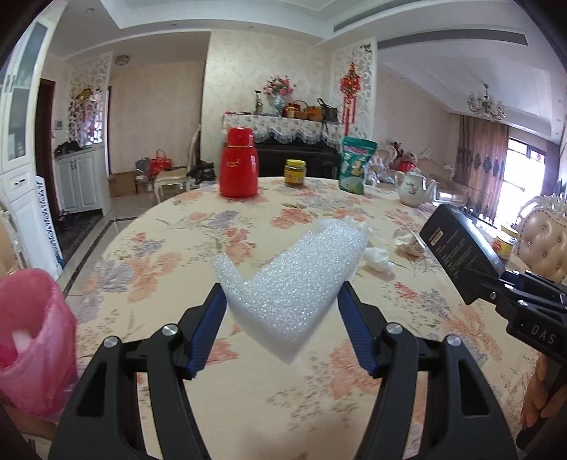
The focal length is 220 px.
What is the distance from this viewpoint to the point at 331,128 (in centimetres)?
256.9

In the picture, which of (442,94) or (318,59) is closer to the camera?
(318,59)

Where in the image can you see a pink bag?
(32, 340)

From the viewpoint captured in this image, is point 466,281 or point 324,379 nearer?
point 466,281

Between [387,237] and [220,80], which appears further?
[220,80]

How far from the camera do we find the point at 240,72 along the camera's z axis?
2158 millimetres

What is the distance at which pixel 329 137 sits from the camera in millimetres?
2611

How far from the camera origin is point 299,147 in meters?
2.50

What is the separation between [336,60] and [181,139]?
2828 mm

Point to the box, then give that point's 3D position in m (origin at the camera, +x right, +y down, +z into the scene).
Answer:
[457,253], at (0.142, 0.017, 0.136)

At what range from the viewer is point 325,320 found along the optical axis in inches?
10.24

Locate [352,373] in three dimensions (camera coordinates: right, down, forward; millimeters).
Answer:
(72, 148, 186)

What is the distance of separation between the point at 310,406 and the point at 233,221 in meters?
0.44

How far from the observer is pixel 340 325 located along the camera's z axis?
25.2 cm

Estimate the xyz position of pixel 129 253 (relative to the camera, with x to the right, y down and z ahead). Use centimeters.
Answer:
(-29.7, 4.0, 34.5)

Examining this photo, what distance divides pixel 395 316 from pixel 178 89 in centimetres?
415.1

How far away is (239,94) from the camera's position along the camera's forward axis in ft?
7.51

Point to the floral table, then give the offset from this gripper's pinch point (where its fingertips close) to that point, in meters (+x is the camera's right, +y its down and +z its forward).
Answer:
[248,407], offset (-0.031, 0.122, 0.018)

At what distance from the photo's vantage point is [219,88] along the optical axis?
7.117 feet

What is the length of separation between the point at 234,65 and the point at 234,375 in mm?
2994
